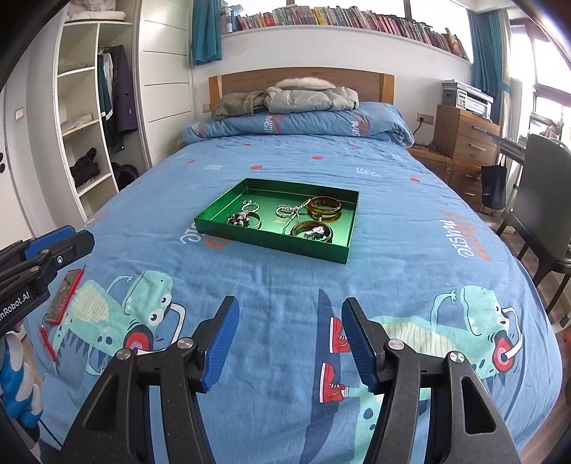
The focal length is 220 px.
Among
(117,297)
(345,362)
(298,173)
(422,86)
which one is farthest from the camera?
(422,86)

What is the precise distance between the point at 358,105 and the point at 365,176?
3.022 ft

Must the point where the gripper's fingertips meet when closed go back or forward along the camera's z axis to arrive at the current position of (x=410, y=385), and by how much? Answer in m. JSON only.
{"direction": "back", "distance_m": 0.077}

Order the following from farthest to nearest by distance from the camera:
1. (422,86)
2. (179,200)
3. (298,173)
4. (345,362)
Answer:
(422,86)
(298,173)
(179,200)
(345,362)

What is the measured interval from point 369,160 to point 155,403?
0.99 m

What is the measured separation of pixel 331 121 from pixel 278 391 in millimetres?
1390

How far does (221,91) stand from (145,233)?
1.74m

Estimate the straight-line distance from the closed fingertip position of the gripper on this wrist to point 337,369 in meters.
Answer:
0.15

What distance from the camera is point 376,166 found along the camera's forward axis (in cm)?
77.4

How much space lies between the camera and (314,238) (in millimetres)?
404

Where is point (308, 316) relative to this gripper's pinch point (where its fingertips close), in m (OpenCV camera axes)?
(0.022, 0.057, 0.145)

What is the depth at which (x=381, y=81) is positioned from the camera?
1.31m

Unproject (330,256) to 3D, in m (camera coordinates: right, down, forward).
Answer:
(0.064, 0.020, 0.348)

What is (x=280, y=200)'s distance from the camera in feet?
1.72

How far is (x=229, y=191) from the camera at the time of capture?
0.51 metres

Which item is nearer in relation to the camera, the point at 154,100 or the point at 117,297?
the point at 117,297

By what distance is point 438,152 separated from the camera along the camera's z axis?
4.563 ft

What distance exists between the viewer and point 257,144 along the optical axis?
1071 mm

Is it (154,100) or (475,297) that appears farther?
(154,100)

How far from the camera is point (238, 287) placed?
0.32 metres

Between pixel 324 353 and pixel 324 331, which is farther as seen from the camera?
pixel 324 331

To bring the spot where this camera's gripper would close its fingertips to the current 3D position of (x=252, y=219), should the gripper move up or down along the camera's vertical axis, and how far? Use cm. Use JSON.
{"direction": "up", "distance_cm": 8.7}

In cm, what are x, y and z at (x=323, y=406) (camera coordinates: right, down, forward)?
(3.5, 17.2, 18.5)

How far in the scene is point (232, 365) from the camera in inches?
8.91

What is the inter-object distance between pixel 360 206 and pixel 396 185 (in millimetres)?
226

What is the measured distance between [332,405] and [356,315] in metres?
0.16

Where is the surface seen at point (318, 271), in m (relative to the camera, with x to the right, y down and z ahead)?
(0.042, 0.043, 0.335)
